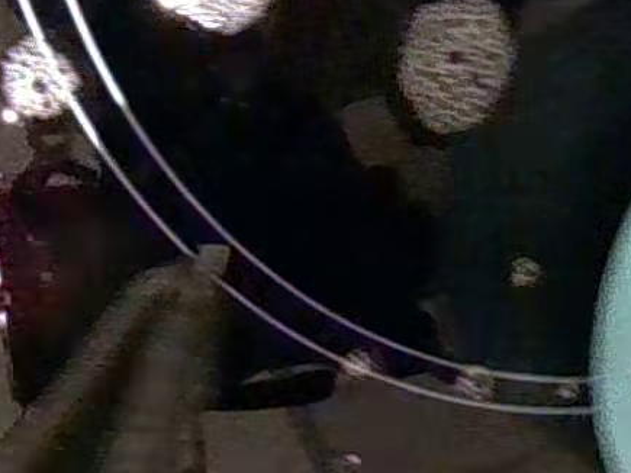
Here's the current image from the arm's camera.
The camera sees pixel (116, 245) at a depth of 136 millimeters.
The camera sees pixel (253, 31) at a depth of 133 millimeters.
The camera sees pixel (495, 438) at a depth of 154 millimeters.
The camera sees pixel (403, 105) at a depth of 139 millimeters.
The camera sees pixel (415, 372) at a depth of 149 millimeters.
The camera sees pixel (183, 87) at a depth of 133 millimeters.
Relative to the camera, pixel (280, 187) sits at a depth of 139 millimeters.
